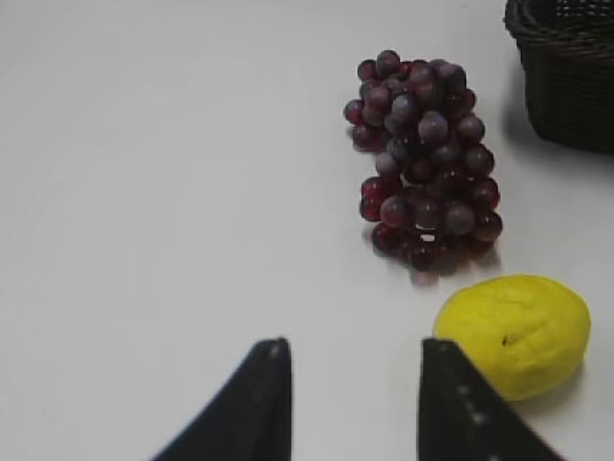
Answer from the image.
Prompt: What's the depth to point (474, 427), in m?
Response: 0.089 meters

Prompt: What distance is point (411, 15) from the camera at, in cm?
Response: 59.7 centimeters

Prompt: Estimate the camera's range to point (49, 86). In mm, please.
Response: 566 millimeters

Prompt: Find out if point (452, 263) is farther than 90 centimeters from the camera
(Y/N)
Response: N

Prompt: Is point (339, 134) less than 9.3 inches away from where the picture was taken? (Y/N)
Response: N

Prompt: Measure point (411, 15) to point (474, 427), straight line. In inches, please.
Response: 21.8 inches

